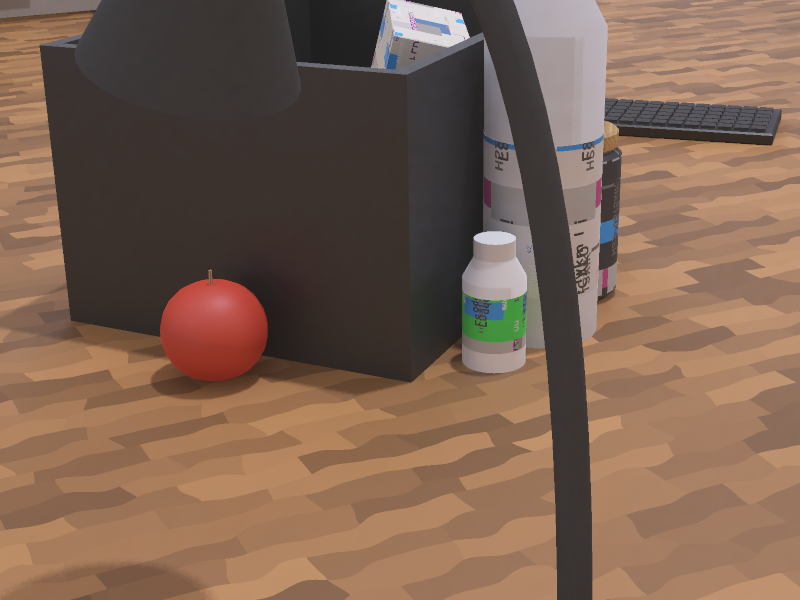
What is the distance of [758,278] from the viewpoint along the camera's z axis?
1.140m

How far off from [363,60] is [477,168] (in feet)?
1.154

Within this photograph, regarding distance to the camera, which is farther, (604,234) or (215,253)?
(604,234)

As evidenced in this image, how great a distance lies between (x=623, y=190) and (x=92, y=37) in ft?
2.814

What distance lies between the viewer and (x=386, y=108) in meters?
0.891

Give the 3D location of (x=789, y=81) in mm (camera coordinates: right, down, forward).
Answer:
(536, -301, 1857)

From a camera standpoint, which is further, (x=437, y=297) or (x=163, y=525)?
(x=437, y=297)

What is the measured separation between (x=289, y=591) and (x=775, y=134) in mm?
1055

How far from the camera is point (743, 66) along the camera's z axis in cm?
195.6

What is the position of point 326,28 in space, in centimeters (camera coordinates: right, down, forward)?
(-7.2, -26.8, 132.9)

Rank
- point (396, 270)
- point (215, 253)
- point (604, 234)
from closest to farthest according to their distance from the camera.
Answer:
point (396, 270) → point (215, 253) → point (604, 234)

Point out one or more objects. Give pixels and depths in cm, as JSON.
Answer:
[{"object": "bottle", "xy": [494, 306], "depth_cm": 95.0}]

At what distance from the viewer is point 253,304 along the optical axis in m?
0.947

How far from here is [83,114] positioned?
3.287 feet

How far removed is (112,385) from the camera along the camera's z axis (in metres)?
0.961

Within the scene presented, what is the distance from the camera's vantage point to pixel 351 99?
90.0cm

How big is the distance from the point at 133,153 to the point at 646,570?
0.494m

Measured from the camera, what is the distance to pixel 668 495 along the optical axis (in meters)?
0.801
